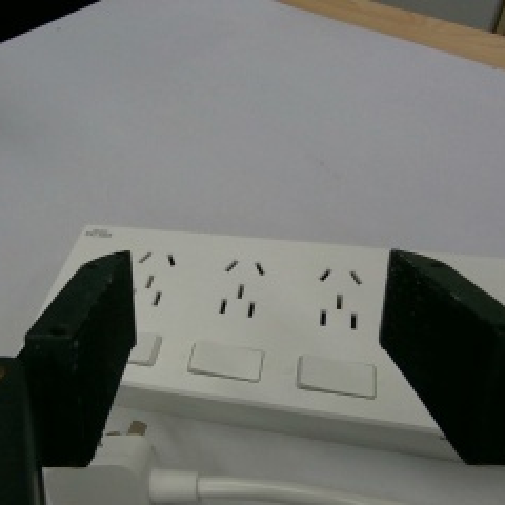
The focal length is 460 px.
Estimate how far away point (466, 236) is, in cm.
24.7
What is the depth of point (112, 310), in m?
0.088
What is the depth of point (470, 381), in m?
0.076
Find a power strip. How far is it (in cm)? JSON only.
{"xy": [259, 354], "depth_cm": 18.7}
